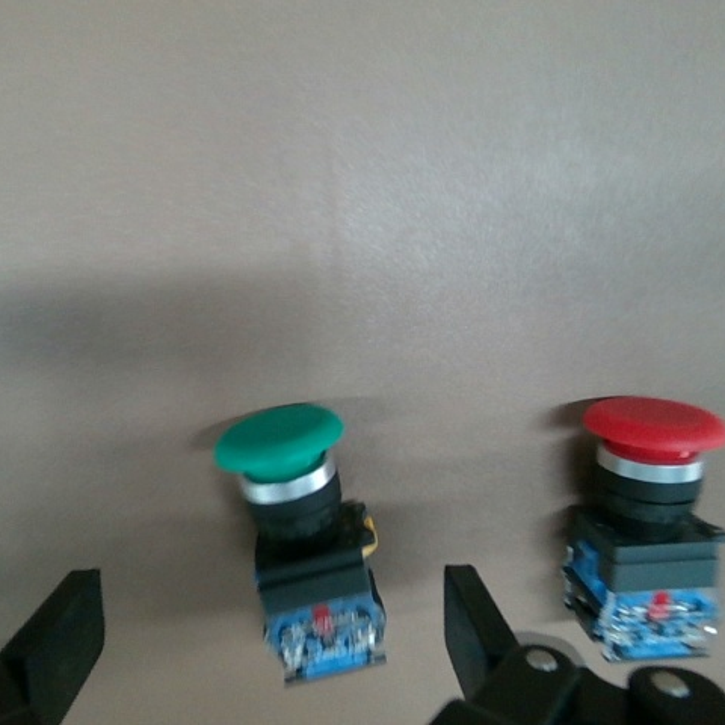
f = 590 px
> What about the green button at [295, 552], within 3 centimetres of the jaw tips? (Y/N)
Y
